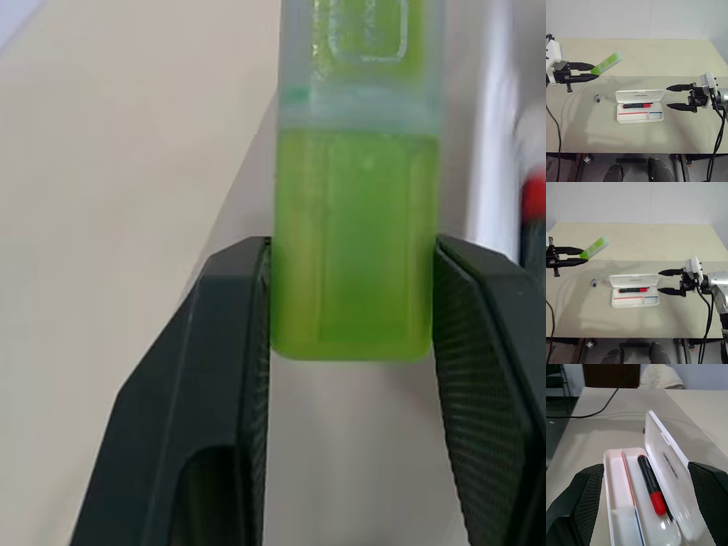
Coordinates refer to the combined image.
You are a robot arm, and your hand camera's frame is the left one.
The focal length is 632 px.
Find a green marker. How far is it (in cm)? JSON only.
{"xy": [360, 99], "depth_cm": 9.2}
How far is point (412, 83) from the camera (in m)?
0.092
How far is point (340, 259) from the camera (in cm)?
9.1
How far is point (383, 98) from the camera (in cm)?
9.1
